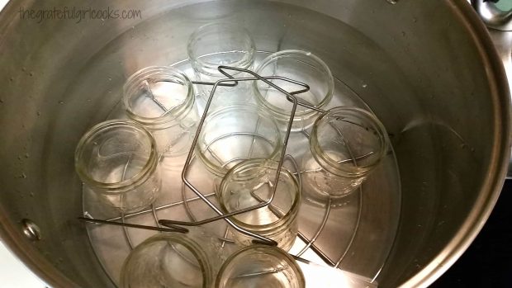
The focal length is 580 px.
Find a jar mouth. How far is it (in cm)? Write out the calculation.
Location: (226, 134)
Endpoints: (196, 151), (275, 122)
Size in the image = sqrt((275 - 196)^2 + (151 - 122)^2) = 84 px
True size ≈ 7.0 cm
Depth = focal length * true size / size in the image = 580 * 7.0 / 84 = 48.3 cm
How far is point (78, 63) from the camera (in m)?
0.461
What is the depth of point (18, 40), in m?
0.399
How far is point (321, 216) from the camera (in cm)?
46.2
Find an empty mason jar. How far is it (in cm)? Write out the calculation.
Location: (342, 153)
Endpoints: (309, 199), (370, 113)
Size in the image = sqrt((370 - 309)^2 + (199 - 113)^2) = 105 px
True size ≈ 8.6 cm
Depth = focal length * true size / size in the image = 580 * 8.6 / 105 = 47.5 cm
